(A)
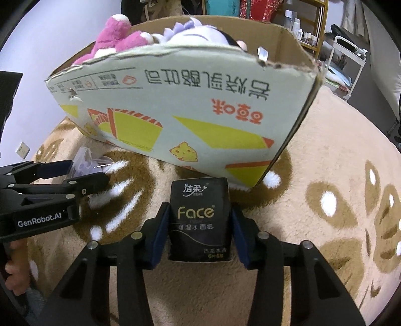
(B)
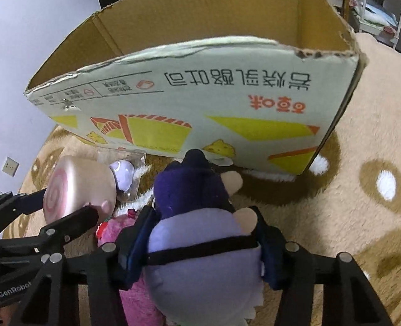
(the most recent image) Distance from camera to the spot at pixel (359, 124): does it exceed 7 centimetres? yep
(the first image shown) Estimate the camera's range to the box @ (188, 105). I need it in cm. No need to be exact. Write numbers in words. seven centimetres
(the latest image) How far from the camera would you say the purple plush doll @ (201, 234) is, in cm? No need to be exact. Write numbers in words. eight centimetres
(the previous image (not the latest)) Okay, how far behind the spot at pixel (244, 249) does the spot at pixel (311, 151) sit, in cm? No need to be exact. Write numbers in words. seven centimetres
